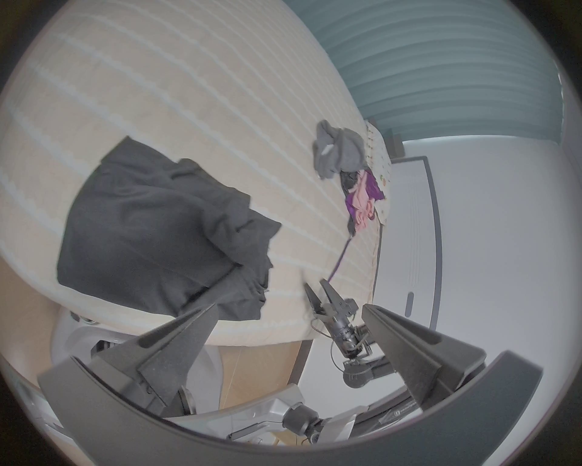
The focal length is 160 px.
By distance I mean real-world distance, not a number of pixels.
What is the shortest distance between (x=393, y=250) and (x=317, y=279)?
79.9cm

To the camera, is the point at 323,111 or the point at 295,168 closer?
the point at 295,168

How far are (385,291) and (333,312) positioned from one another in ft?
2.503

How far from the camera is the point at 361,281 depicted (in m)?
0.776

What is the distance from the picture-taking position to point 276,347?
948 mm

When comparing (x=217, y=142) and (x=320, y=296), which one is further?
(x=320, y=296)

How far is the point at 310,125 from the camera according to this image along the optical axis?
43.1 centimetres

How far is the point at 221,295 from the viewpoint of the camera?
7.98 inches

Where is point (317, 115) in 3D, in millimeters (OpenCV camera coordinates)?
(92, -410, 466)

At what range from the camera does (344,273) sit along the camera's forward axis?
0.602 meters

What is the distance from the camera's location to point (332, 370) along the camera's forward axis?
86.7cm

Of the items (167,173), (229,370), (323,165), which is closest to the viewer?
(167,173)

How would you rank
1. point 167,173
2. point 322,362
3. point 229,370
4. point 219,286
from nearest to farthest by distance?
point 167,173
point 219,286
point 229,370
point 322,362

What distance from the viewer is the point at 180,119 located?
0.174m

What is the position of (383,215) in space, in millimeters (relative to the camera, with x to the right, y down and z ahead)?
(690, -128, 1063)

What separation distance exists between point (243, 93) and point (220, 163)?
17.8 cm

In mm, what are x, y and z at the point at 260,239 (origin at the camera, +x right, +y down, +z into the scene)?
(-54, 12, 275)

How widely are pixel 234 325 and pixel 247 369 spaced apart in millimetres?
875

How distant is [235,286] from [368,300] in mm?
930

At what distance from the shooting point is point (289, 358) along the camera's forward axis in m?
1.035

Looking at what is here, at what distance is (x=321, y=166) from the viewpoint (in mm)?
424

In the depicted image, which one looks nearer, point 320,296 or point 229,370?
point 320,296

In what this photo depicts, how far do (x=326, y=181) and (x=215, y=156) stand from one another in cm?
36.2
